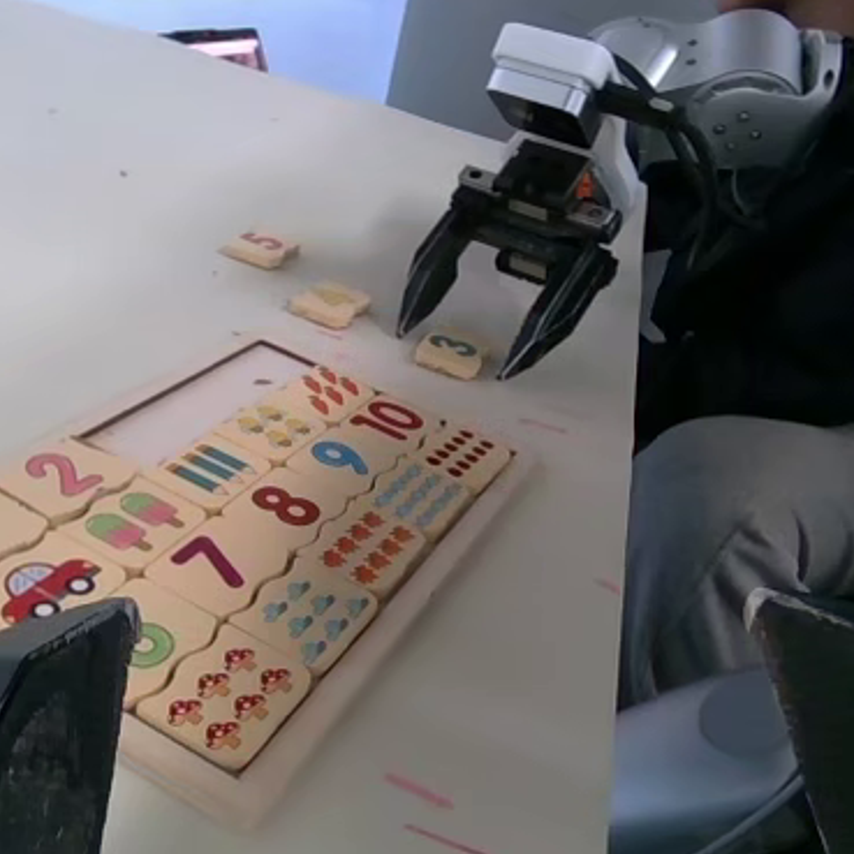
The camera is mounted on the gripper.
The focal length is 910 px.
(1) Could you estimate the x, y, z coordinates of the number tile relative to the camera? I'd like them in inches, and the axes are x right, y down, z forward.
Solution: (-1.2, 1.5, 8.2)
